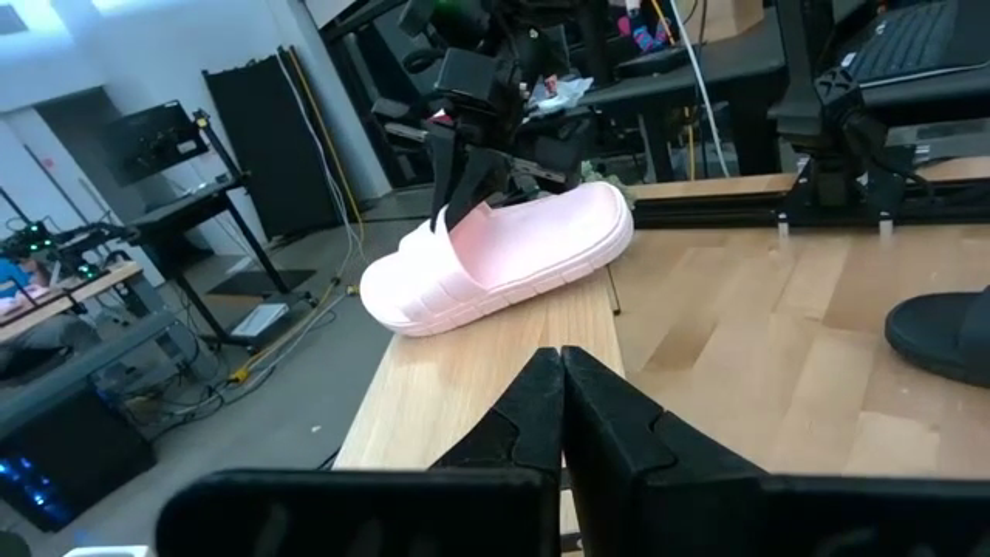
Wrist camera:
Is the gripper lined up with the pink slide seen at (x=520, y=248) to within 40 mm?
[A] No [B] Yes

A

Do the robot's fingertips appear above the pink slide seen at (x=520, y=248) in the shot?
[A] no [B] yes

A

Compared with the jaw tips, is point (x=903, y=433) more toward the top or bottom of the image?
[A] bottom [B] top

A

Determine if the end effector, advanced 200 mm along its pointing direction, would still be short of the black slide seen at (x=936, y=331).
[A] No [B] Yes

B

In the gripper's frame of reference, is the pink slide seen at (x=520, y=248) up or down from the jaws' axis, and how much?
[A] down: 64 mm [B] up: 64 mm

A

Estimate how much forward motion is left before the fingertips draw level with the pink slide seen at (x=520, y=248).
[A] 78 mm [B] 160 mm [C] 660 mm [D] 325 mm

D

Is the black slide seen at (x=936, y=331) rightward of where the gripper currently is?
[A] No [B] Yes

B

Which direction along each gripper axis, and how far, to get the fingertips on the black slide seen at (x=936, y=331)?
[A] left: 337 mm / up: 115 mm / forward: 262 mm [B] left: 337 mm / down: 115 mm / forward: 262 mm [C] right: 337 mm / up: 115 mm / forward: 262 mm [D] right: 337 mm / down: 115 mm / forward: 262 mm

D

